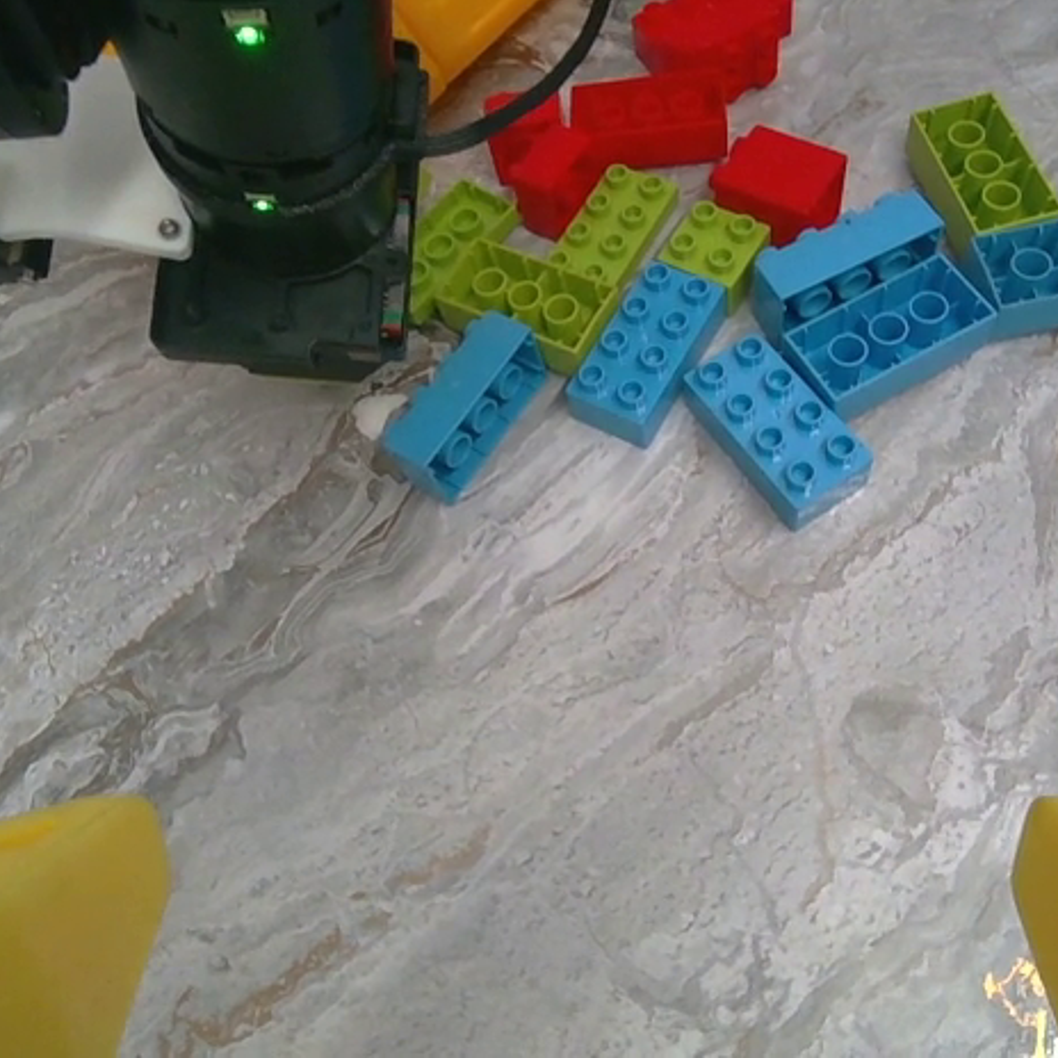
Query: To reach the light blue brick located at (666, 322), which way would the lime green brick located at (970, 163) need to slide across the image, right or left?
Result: left
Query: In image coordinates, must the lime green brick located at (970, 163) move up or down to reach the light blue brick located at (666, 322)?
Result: down
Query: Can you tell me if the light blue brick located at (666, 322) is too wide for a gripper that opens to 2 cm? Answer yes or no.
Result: Yes
